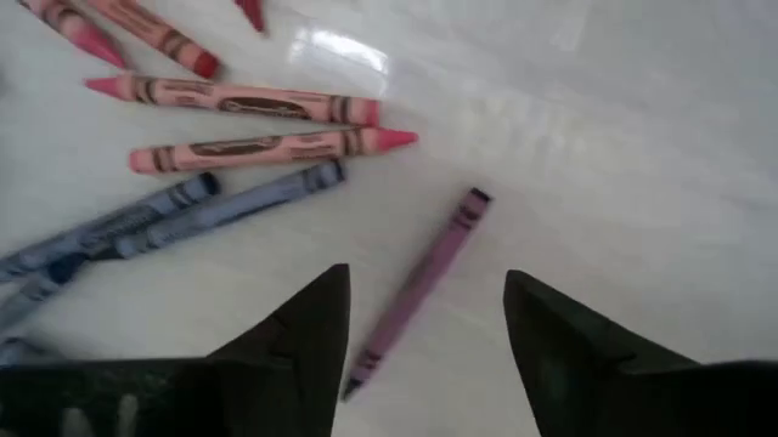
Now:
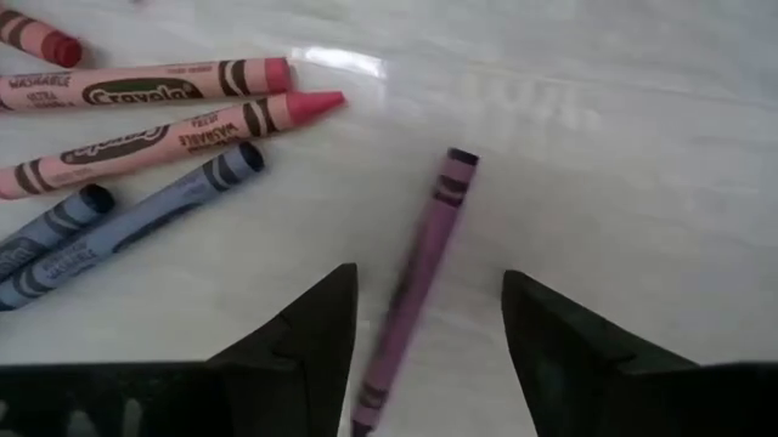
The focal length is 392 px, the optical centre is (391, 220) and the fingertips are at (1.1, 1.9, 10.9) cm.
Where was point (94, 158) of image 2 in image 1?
[217, 153]
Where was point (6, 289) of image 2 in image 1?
[124, 243]
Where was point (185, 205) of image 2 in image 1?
[281, 200]
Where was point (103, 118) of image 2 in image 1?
[222, 120]
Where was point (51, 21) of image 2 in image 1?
[195, 39]
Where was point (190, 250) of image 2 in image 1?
[273, 234]
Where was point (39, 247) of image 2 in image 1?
[156, 214]
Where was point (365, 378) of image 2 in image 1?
[365, 343]
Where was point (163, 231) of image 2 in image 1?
[255, 215]
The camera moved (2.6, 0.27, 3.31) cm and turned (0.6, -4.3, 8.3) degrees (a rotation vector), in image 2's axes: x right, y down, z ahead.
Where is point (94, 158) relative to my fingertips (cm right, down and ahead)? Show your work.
Match in image 1: (217, 153)
Lens distortion: small
With the camera's turn undone = (217, 153) rotated by (-0.6, 4.3, -8.3) degrees = (244, 182)
Shift in x = 244 − 94 = 150 px
Pixels from centre = 244 − 391 = -147 px
Depth = (focal length × move right − pixels from centre × move ahead) ÷ shift = (392 × 2.6 − (-147) × 3.31) ÷ 150 = (1019.2 − (-486.57)) ÷ 150 = 1505.77 ÷ 150 = 10.0 cm
Right of the camera = (x − centre x) × depth ÷ focal length = (94 − 391) × 10.0 ÷ 392 = -7.6 cm
Down from the camera = (y − centre y) × depth ÷ focal length = (158 − 220) × 10.0 ÷ 392 = -1.6 cm
From the fingertips = (right, down, depth) − fingertips = (-7.6, -1.6, 10.0) − (1.1, 1.9, 10.9) = (-8.7, -3.5, -0.9) cm
Between the fingers? no
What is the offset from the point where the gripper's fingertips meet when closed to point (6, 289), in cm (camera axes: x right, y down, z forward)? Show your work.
Match in image 1: (124, 243)
Lens distortion: small
With the camera's turn undone = (124, 243) rotated by (-0.6, 4.3, -8.3) degrees = (171, 281)
Shift in x = 171 − 6 = 165 px
Pixels from centre = 171 − 391 = -220 px
Depth = (focal length × move right − pixels from centre × move ahead) ÷ shift = (392 × 2.6 − (-220) × 3.31) ÷ 165 = (1019.2 − (-728.2)) ÷ 165 = 1747.4 ÷ 165 = 10.6 cm
Right of the camera = (x − centre x) × depth ÷ focal length = (6 − 391) × 10.6 ÷ 392 = -10.4 cm
Down from the camera = (y − centre y) × depth ÷ focal length = (289 − 220) × 10.6 ÷ 392 = 1.9 cm
From the fingertips = (right, down, depth) − fingertips = (-10.4, 1.9, 10.6) − (1.1, 1.9, 10.9) = (-11.5, 0.0, -0.3) cm
Between the fingers? no
